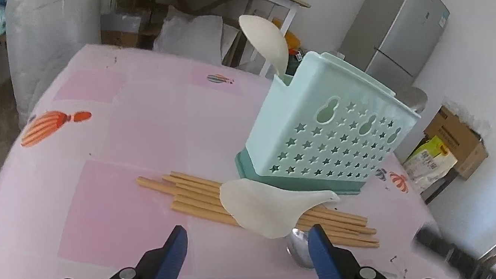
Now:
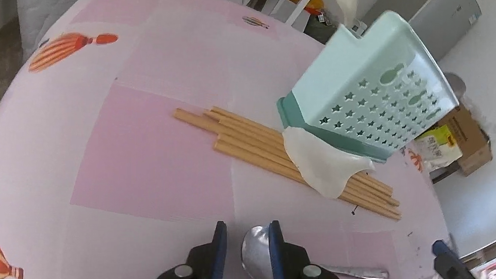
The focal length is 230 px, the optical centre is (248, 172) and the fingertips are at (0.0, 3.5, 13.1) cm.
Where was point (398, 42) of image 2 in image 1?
[324, 79]
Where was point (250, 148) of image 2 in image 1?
[203, 205]
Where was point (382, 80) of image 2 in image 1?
[319, 119]
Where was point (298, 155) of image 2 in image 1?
[235, 205]
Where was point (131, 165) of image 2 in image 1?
[102, 226]
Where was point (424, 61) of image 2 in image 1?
[362, 89]
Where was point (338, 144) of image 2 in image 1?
[294, 187]
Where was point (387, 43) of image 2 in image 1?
[313, 83]
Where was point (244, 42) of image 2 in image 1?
[205, 103]
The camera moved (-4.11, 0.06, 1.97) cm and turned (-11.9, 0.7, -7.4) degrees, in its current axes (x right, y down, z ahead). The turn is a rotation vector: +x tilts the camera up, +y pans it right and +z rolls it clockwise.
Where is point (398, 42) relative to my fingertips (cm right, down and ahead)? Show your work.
Match in image 1: (324, 79)
Lens distortion: too large to triangulate
Depth ≈ 11.3 cm
Right of the camera ≈ 10.2 cm
Down from the camera ≈ -8.8 cm
From the fingertips = (right, down, depth) − fingertips = (10.2, -8.8, 11.3) − (0.0, 3.5, 13.1) = (10.2, -12.3, -1.8) cm
Is that point where the fingertips would close? no
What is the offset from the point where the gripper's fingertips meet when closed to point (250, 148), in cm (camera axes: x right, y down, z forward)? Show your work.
Match in image 1: (203, 205)
Lens distortion: small
Without the rotation = (203, 205) rotated by (11.9, -0.7, 7.4) degrees = (200, 151)
Disparity in x = 200 − 250 = -50 px
Pixels from centre = 200 − 248 = -48 px
Depth = (focal length × move right − pixels from centre × move ahead) ÷ disparity = (230 × (-4.11) − (-48) × 1.97) ÷ (-50) = (-945.3 − (-94.56)) ÷ (-50) = -850.74 ÷ (-50) = 17.0 cm
Right of the camera = (x − centre x) × depth ÷ focal length = (250 − 248) × 17.0 ÷ 230 = 0.1 cm
Down from the camera = (y − centre y) × depth ÷ focal length = (148 − 172) × 17.0 ÷ 230 = -1.8 cm
From the fingertips = (right, down, depth) − fingertips = (0.1, -1.8, 17.0) − (0.0, 3.5, 13.1) = (0.1, -5.3, 3.9) cm
Is that point where the fingertips would close? no
